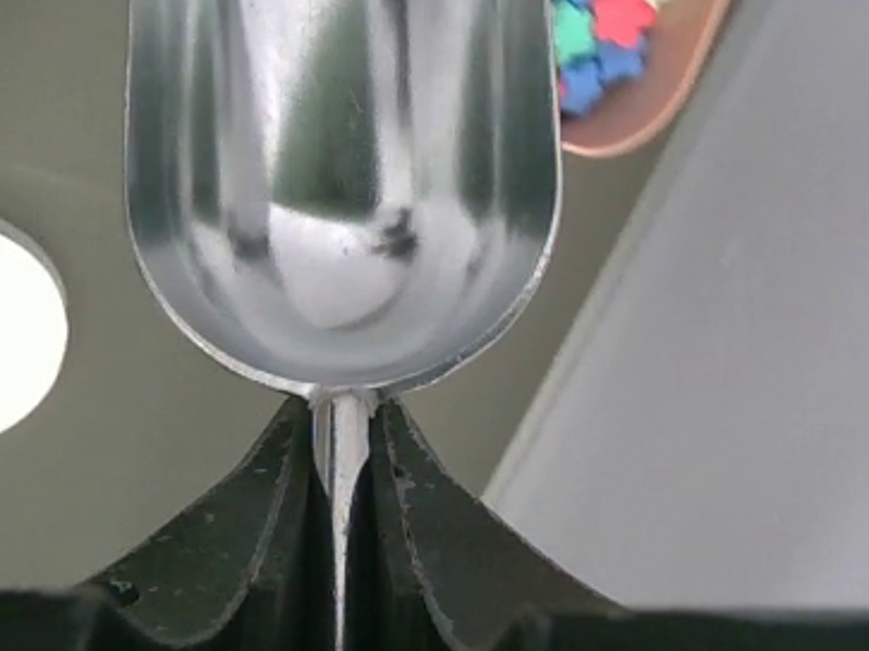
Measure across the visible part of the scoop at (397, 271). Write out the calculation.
True size ≈ 4.1 cm
Edge pixels: (149, 282), (542, 266)
Apparent size = √((542 - 149)² + (282 - 266)²) = 393 px
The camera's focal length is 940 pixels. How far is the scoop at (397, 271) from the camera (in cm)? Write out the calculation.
Depth = focal length · true size / apparent size = 940 · 4.1 / 393 = 9.8 cm
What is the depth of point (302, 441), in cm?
11.5
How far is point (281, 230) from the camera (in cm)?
9.6
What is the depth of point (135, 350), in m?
0.343
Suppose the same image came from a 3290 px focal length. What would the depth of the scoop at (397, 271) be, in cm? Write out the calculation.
Depth = focal length · true size / apparent size = 3290 · 4.1 / 393 = 34.3 cm
